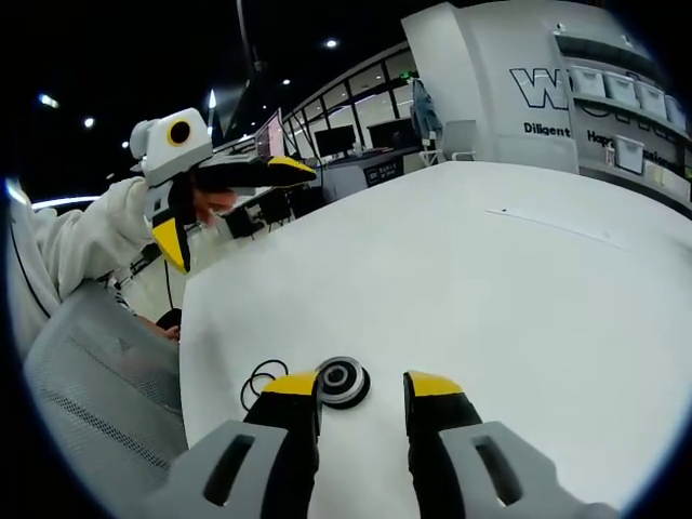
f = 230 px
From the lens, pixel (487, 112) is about 158 centimeters away.
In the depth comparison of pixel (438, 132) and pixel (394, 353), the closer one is pixel (394, 353).
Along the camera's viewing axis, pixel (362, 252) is 36 centimeters out.
